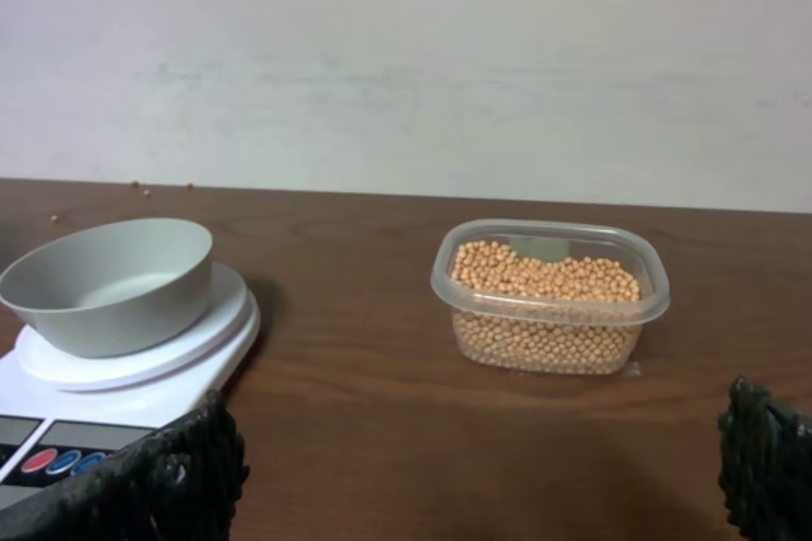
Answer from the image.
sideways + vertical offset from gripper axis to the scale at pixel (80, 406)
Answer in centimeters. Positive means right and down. [-23.4, 12.3]
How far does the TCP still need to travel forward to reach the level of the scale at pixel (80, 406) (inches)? 6.0
